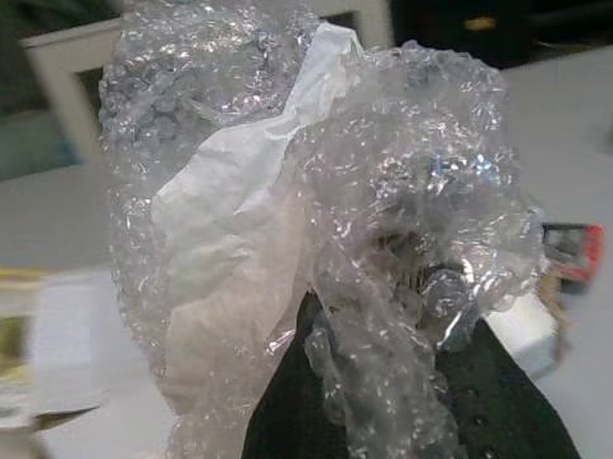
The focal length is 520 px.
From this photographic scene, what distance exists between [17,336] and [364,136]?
0.247 m

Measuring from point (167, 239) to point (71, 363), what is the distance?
0.147 m

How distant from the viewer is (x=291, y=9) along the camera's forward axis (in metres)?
0.142

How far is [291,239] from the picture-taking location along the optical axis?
0.358 feet

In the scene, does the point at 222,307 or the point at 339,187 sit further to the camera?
the point at 222,307

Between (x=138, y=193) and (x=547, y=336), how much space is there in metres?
0.170

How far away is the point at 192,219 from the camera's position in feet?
0.416

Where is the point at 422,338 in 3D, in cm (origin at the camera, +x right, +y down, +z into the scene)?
(1.5, 1.4, 6.6)

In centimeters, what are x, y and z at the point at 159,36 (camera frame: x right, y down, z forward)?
(-4.0, -5.2, 14.8)

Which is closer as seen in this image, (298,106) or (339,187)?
(339,187)

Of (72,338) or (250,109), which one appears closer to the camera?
(250,109)

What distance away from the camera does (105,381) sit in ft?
0.768

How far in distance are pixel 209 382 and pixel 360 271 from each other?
0.208ft

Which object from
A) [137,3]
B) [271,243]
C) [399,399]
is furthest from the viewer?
[137,3]

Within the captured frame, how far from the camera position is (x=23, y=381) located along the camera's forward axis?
0.783 ft

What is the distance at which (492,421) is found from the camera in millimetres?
59

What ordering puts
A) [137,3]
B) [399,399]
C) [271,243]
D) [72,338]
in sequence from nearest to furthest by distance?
[399,399] → [271,243] → [137,3] → [72,338]

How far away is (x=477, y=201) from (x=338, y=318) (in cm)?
2.9

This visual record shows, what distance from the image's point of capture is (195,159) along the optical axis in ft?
0.429

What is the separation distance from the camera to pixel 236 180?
0.407 feet

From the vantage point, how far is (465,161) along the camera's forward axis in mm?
78

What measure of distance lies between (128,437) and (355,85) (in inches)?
6.93

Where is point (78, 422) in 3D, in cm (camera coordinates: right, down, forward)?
(-9.1, 7.7, 21.1)
